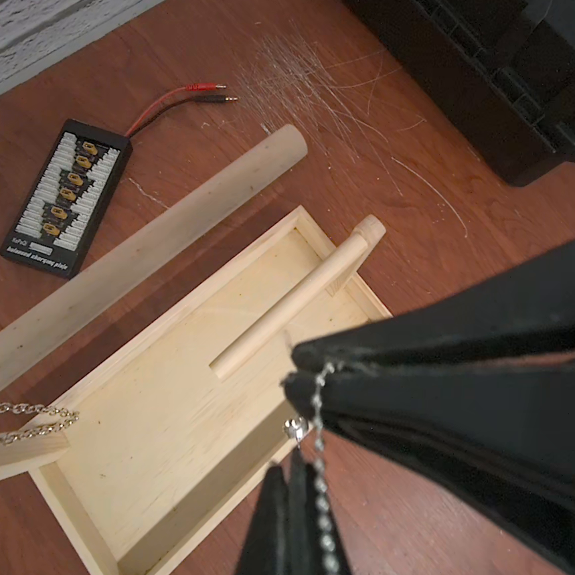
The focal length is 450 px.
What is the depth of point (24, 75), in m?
0.513
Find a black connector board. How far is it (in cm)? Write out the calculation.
Position in the image: (51, 232)
Opposite edges: (35, 268), (98, 128)
Span in pixels = √((98 − 35)² + (268 − 128)²) = 154 px
Actual span ≈ 14.1 cm
Distance from the camera = focal length × actual span / span in pixels = 450 × 14.1 / 154 = 41.2 cm
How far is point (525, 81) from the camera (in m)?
0.422
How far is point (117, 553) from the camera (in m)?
0.363
